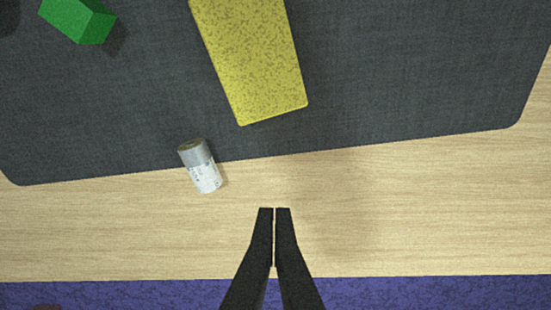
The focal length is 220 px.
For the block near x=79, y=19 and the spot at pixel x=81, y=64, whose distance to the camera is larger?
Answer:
The spot at pixel x=81, y=64 is deeper.
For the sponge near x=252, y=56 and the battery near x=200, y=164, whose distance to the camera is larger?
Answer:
The battery is deeper.
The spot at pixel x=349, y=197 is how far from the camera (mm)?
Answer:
Looks like 318mm.
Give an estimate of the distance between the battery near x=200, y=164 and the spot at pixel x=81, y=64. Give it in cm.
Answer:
My estimate is 15.9cm.
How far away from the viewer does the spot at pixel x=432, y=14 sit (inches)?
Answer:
8.4in or so.
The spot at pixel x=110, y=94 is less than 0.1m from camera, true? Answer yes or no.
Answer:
no
